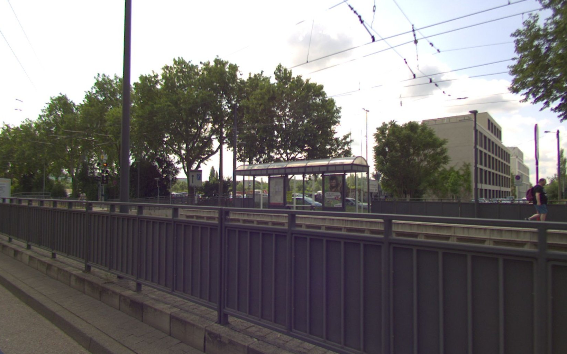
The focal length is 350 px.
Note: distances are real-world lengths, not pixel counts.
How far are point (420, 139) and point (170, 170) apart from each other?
104ft

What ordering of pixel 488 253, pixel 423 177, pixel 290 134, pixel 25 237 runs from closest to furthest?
pixel 25 237
pixel 488 253
pixel 290 134
pixel 423 177

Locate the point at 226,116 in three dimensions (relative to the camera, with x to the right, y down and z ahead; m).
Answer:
(-6.18, -6.33, 37.07)

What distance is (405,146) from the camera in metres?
36.4

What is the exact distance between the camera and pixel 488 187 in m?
71.8

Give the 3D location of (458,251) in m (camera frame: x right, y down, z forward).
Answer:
(5.28, 2.18, 10.70)

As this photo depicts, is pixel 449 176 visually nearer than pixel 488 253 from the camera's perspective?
No

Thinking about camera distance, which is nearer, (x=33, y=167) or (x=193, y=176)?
(x=193, y=176)

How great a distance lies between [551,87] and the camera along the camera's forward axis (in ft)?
65.0

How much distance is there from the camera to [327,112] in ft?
97.3

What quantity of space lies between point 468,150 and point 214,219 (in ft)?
180

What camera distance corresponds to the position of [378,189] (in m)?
28.2

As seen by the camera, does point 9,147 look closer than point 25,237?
No

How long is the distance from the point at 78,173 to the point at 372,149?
188 ft

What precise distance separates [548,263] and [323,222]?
24.7ft

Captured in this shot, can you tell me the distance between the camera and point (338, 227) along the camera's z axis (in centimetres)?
1428

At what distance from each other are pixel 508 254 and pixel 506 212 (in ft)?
14.8

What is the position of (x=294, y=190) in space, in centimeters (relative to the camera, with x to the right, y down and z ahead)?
(65, 80, 2110)

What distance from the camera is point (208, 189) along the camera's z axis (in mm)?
40125

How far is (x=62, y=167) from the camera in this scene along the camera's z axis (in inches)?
2645

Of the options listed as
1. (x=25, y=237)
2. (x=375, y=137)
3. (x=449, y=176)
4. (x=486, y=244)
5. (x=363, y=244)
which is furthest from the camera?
(x=449, y=176)

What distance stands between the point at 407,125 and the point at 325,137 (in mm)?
10795

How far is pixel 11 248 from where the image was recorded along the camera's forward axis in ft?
22.1
